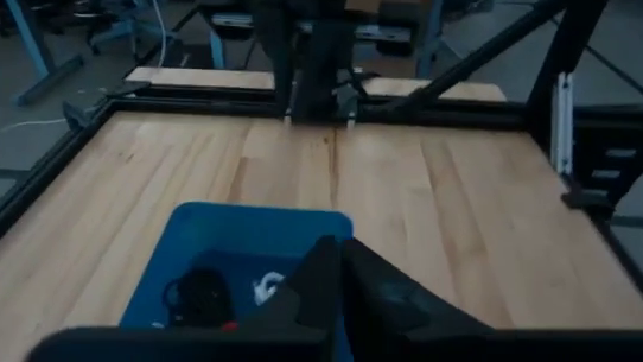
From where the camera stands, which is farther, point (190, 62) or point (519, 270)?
point (190, 62)

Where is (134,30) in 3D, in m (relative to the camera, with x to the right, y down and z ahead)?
(-1.512, -1.219, 3.067)

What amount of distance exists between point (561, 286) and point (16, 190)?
0.662 meters

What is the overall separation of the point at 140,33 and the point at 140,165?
3099 mm

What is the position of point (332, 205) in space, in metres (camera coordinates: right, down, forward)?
(0.014, 0.033, 0.506)

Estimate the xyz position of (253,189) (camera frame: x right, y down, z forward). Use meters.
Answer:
(-0.094, 0.011, 0.524)

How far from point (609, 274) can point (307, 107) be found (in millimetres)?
467

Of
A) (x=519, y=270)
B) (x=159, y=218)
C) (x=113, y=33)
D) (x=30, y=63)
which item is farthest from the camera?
(x=113, y=33)

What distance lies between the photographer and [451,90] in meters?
0.769

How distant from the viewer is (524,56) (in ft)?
10.279

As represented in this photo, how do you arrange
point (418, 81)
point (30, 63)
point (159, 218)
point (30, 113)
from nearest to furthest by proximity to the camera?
point (159, 218) < point (418, 81) < point (30, 113) < point (30, 63)

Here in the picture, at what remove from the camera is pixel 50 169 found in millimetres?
518

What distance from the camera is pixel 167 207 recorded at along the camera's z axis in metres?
0.489

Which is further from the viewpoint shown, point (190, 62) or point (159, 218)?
point (190, 62)

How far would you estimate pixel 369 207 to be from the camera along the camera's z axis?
507mm

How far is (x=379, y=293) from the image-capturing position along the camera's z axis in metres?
0.071

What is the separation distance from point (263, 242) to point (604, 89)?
3.146 m

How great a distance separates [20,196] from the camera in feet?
1.528

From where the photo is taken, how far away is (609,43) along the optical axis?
340.2 centimetres

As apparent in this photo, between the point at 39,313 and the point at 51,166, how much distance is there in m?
0.242

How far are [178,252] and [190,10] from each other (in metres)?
3.693

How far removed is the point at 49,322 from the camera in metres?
0.355

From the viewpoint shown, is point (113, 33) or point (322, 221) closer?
point (322, 221)
